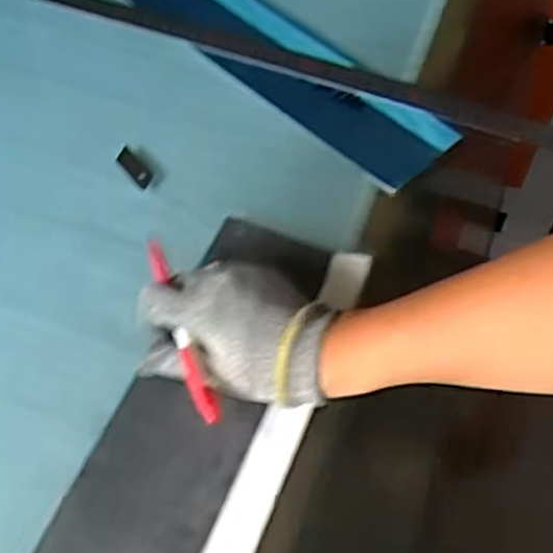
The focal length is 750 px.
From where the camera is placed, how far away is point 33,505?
47.8 cm

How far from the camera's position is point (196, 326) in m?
0.470

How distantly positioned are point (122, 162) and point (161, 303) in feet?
0.617

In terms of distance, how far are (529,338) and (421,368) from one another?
0.063 meters

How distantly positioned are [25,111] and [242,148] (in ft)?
0.683

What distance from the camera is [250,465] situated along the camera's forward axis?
488mm

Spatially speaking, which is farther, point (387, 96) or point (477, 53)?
point (477, 53)

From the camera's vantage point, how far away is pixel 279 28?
70.7cm

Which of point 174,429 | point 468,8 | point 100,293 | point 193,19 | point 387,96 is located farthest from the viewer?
point 468,8

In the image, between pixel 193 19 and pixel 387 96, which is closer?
pixel 387 96

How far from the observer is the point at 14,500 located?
48.3 cm

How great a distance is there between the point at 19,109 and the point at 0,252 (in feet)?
0.505

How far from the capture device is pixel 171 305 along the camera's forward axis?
0.476m

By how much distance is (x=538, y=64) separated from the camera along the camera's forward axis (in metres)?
1.056

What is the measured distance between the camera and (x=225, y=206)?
1.964ft

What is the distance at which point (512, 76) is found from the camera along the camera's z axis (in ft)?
3.472

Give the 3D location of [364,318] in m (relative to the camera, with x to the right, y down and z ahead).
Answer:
(0.053, 0.024, 0.460)

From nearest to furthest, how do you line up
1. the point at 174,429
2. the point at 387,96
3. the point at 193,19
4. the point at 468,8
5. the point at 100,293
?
the point at 174,429 < the point at 100,293 < the point at 387,96 < the point at 193,19 < the point at 468,8

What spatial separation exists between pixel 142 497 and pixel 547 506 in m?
0.993

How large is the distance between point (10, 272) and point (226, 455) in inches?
9.04

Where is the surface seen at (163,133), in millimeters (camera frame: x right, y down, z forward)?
(-98, -124, 634)

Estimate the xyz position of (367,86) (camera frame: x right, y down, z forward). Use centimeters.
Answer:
(8.1, -17.1, 66.1)

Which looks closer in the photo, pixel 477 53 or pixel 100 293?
pixel 100 293
